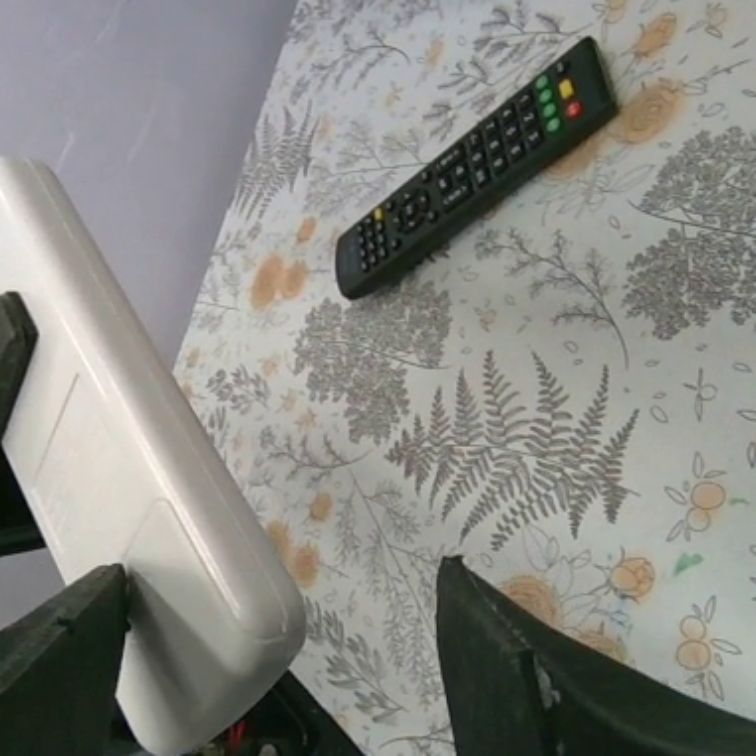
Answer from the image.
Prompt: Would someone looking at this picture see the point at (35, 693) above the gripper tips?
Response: No.

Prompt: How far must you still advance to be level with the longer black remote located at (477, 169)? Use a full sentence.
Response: Projected onto the approach axis, the distance from the fingertips to the longer black remote located at (477, 169) comes to 0.312 m.

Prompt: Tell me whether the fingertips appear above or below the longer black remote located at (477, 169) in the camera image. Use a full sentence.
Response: The fingertips appear below the longer black remote located at (477, 169) in the camera image.

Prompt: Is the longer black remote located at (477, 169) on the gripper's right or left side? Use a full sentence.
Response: The longer black remote located at (477, 169) is positioned to the gripper's right.

